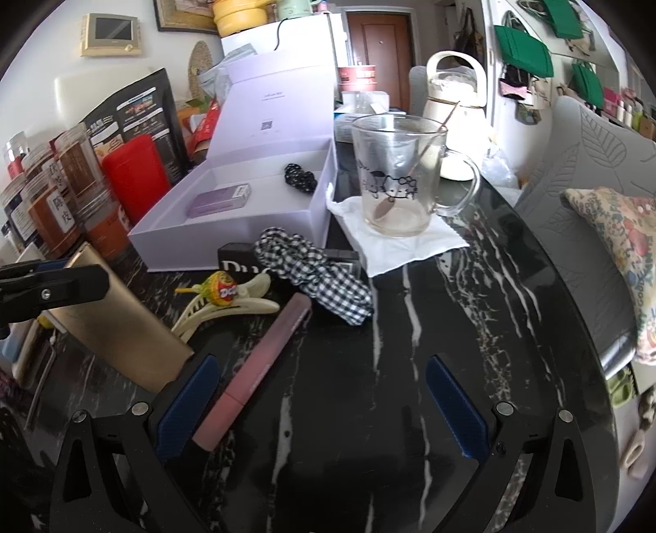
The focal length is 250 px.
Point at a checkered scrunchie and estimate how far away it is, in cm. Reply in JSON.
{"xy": [316, 279], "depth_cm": 16.6}
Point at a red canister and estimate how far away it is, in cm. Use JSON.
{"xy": [135, 181], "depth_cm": 29.1}
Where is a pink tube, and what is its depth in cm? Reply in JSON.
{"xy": [263, 365], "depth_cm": 15.7}
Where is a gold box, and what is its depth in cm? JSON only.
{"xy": [111, 328], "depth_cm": 10.5}
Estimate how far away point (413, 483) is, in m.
0.10
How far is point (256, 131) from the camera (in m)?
0.36
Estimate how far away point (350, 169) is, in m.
0.37
